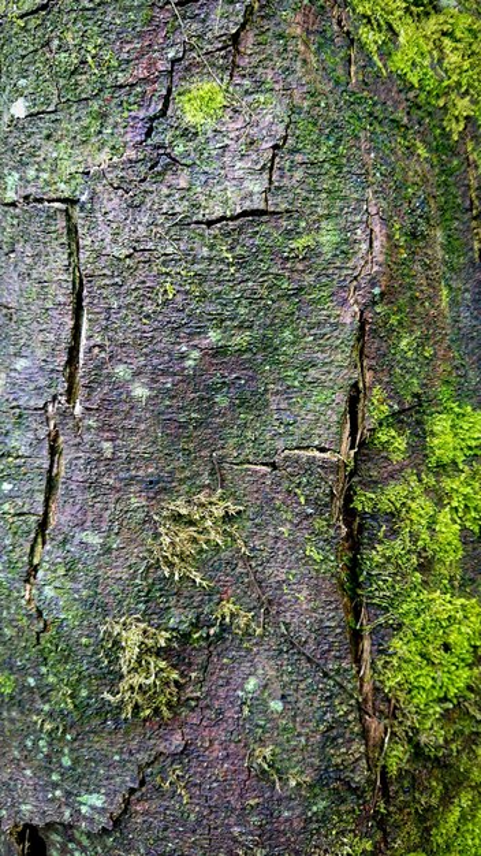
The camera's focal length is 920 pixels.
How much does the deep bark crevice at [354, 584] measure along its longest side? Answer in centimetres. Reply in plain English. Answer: The real-world length of the deep bark crevice at [354, 584] comes to approximately 28.7 cm.
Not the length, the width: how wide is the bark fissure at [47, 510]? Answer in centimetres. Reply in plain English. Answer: The bark fissure at [47, 510] has a width of 0.7 cm.
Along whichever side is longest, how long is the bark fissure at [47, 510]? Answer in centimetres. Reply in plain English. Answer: Physically, the bark fissure at [47, 510] is about 12.0 cm in length.
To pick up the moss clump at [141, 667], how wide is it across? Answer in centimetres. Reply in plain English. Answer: Measured across, the moss clump at [141, 667] comes to 3.2 cm.
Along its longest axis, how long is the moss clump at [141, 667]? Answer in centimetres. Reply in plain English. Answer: Lengthwise, the moss clump at [141, 667] comes in at around 5.0 cm.
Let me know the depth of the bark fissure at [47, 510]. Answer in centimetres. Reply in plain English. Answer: The picture puts the bark fissure at [47, 510] at a depth of 45.4 cm.
